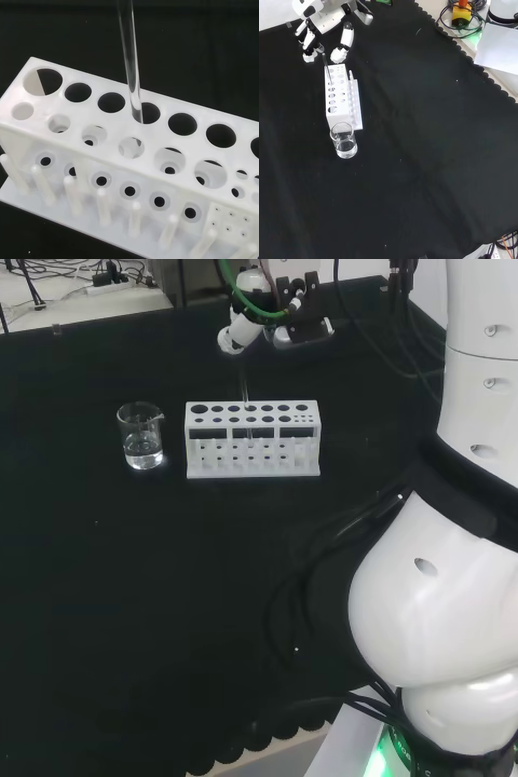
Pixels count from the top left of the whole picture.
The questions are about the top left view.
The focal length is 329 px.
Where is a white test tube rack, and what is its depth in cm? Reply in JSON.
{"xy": [176, 178], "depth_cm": 21.9}
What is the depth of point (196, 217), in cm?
28.9
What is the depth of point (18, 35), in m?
0.421
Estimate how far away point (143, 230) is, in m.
0.283
